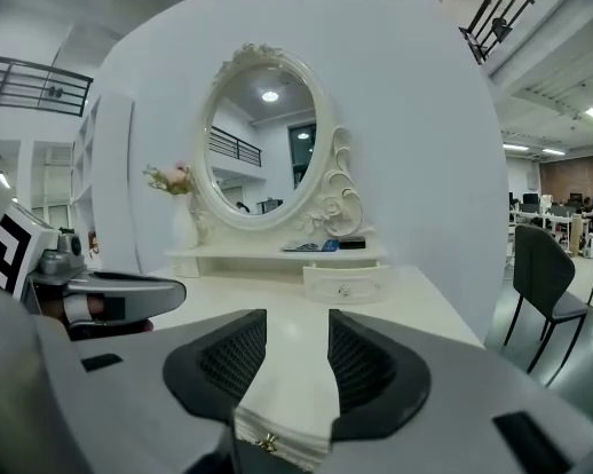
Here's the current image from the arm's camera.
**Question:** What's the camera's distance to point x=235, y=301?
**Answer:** 0.381 m

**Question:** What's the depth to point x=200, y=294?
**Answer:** 0.417 m

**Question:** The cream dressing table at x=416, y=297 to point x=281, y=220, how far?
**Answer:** 0.400 m

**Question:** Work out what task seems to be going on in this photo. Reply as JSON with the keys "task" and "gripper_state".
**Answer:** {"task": "unclear, perhaps handling something at the vanity", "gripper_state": "open and empty"}

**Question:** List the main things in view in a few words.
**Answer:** mirror, vase of flowers, vanity, drawer, dark chair, gripper jaws

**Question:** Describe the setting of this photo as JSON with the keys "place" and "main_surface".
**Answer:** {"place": "indoor room with white walls and an office-like area in the background", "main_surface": "cream vanity tabletop"}

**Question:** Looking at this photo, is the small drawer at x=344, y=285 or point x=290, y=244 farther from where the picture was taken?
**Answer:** Point x=290, y=244

